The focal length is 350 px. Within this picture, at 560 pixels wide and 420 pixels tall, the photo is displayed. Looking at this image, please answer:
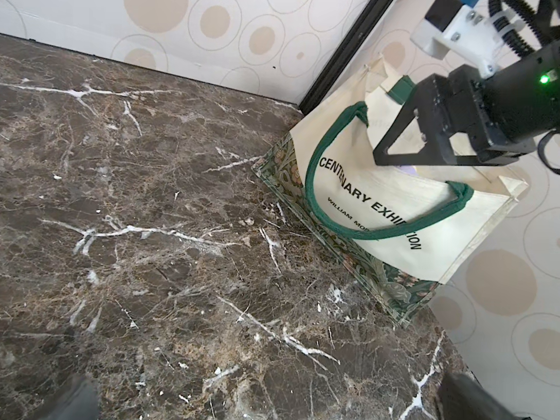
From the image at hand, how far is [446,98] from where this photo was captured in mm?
277

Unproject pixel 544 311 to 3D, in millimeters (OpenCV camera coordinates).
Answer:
(418, 149, 571)

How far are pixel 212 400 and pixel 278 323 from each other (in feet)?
0.396

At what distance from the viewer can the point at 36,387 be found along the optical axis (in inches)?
10.16

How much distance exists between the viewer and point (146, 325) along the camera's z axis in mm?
331

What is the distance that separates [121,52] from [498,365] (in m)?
0.828

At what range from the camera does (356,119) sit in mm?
419

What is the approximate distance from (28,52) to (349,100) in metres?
0.441

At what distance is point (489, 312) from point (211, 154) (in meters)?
0.545

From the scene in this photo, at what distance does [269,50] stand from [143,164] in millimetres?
413

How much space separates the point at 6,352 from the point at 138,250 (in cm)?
13.9

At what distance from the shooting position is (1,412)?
0.785ft

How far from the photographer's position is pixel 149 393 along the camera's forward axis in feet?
0.980

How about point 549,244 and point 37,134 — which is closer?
point 37,134

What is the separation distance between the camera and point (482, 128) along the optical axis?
0.858 ft

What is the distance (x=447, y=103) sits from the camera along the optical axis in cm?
27.7

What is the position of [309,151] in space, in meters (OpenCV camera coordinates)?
(0.041, -0.078, 0.494)

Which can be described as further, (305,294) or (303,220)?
(303,220)

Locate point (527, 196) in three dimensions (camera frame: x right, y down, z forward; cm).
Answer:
(40.3, -2.2, 58.1)

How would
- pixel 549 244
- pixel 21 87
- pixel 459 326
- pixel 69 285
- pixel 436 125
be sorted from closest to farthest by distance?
pixel 436 125 < pixel 69 285 < pixel 21 87 < pixel 549 244 < pixel 459 326

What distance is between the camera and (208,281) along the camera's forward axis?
1.303 feet

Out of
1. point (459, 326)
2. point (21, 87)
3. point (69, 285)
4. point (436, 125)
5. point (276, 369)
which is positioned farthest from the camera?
point (459, 326)

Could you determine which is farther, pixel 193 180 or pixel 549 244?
pixel 549 244
